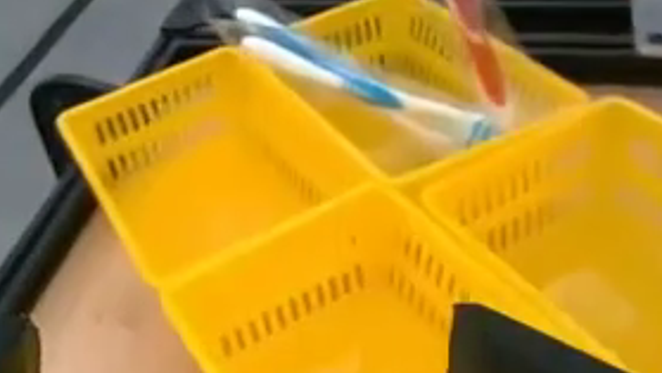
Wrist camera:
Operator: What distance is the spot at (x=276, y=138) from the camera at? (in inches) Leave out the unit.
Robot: 16.6
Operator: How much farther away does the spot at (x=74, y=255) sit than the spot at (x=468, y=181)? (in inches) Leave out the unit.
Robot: 2.2
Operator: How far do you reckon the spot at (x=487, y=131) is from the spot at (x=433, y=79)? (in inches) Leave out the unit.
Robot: 2.9
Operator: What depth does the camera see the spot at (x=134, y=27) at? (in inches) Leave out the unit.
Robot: 88.9
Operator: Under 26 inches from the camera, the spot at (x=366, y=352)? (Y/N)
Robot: Y
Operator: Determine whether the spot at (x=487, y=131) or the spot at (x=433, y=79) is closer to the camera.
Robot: spot at (x=487, y=131)
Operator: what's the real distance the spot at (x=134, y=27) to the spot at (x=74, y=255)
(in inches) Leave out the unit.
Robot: 77.8
